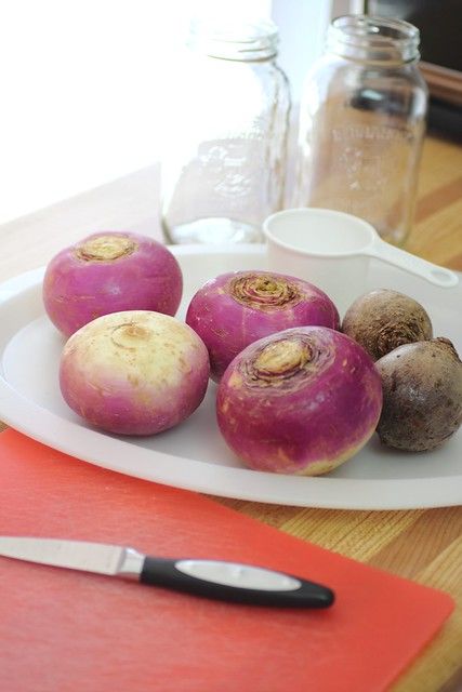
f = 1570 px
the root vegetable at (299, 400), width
around 9.2cm
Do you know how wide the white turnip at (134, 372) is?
around 8.5cm
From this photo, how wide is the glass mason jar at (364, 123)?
around 9.8cm
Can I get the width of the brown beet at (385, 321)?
around 5.5cm
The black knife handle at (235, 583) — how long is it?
around 9.8cm
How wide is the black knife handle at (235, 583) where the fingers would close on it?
around 1.9cm
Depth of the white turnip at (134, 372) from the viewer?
around 88.9cm
